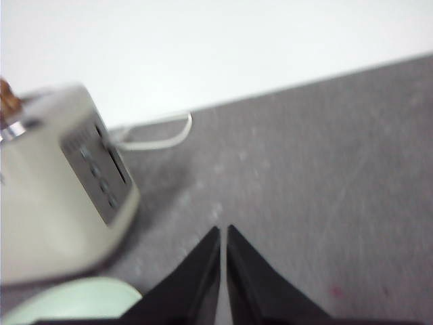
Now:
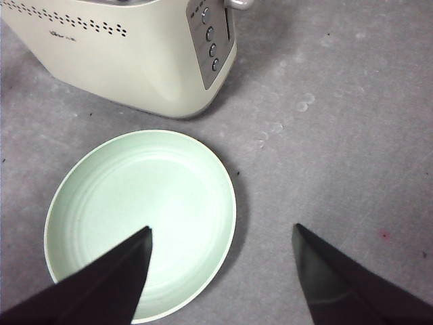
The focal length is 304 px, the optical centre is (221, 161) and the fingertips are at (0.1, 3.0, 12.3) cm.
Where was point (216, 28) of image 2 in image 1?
[104, 168]
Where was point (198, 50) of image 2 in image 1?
[85, 184]
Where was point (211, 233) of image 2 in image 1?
out of view
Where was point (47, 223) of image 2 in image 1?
out of view
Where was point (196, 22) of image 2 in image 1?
[76, 159]
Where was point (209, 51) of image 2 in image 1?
[100, 186]
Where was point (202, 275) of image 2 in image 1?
out of view
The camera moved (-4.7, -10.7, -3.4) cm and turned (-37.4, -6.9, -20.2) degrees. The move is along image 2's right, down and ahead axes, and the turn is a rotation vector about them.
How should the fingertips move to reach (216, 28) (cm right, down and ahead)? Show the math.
In image 1: (104, 168)
Lens distortion: small
With the camera's turn undone = (104, 168) rotated by (37.4, 6.9, 20.2) degrees = (166, -101)
Shift in y = -101 − 28 = -129 px
Pixels from centre = -101 − 161 = -262 px
Depth = (focal length × move down − pixels from centre × move ahead) / shift = (304 × (-10.7) − (-262) × (-3.4)) / (-129) = (-3252.8 − 890.8) / (-129) = -4143.6 / (-129) = 32.1 cm
Right of the camera = (x − centre x) × depth / focal length = (216 − 221) × 32.1 / 304 = -0.5 cm
Down from the camera = (y − centre y) × depth / focal length = (28 − 161) × 32.1 / 304 = -14.0 cm
From the fingertips = (right, down, depth) − fingertips = (-0.5, -14.0, 32.1) − (0.1, 3.0, 12.3) = (-0.6, -17.0, 19.8) cm
Is that point where the fingertips would close? no
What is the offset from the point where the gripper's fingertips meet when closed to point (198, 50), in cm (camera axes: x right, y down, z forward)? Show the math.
In image 1: (85, 184)
Lens distortion: small
With the camera's turn undone = (85, 184) rotated by (37.4, 6.9, 20.2) degrees = (141, -85)
Shift in y = -85 − 50 = -135 px
Pixels from centre = -85 − 161 = -246 px
Depth = (focal length × move down − pixels from centre × move ahead) / shift = (304 × (-10.7) − (-246) × (-3.4)) / (-135) = (-3252.8 − 836.4) / (-135) = -4089.2 / (-135) = 30.3 cm
Right of the camera = (x − centre x) × depth / focal length = (198 − 221) × 30.3 / 304 = -2.3 cm
Down from the camera = (y − centre y) × depth / focal length = (50 − 161) × 30.3 / 304 = -11.1 cm
From the fingertips = (right, down, depth) − fingertips = (-2.3, -11.1, 30.3) − (0.1, 3.0, 12.3) = (-2.4, -14.1, 18.0) cm
Is that point where the fingertips would close? no
